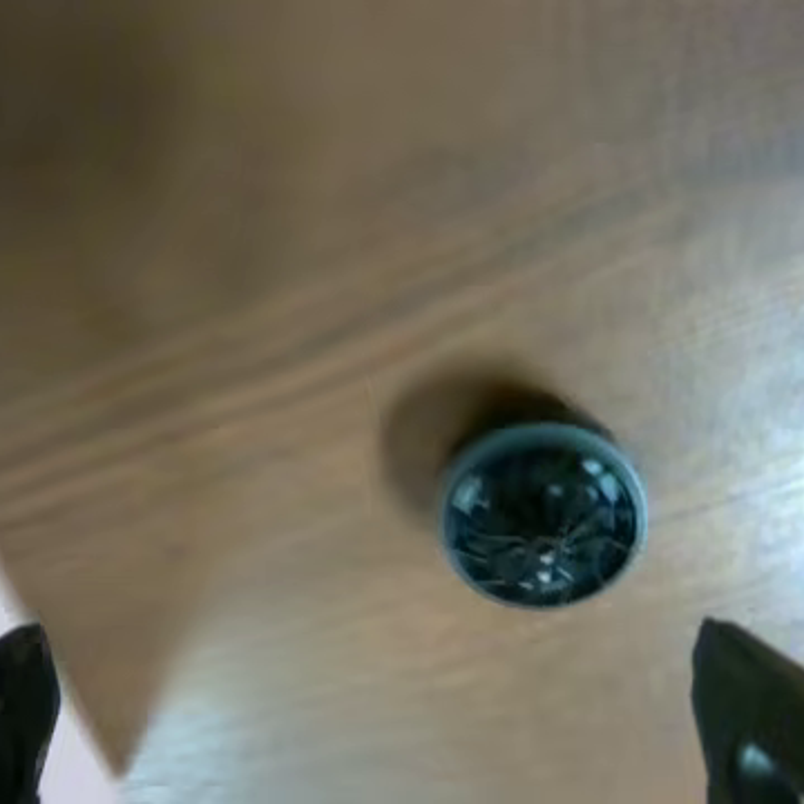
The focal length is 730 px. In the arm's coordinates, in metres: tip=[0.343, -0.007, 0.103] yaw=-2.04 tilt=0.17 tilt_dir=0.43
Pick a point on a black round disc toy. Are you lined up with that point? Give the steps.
Black round disc toy: pixel (543, 503)
Going straight down, the gripper lands at: (409, 399)
Gap right in the picture ≈ 0.035 m
Gap up in the picture ≈ -0.017 m
Picture right, in the arm's axes = (cos(yaw), sin(yaw)) = (cos(-2.04), sin(-2.04)) = (-0.452, -0.892)
Picture up, in the arm's axes = (-sin(yaw), cos(yaw)) = (0.892, -0.452)
Move = gap right · picture right + gap up · picture up = 0.035 · (-0.452, -0.892) + (-0.017) · (0.892, -0.452) = (-0.031, -0.024) m
Target = tip + move = (0.343, -0.007) + (-0.031, -0.024) = (0.312, -0.031) m
Length of the move = √((-0.031)² + (-0.024)²) = 0.039 m
Lined up (within 0.02 m)? 0.039 ≥ 0.02, so no
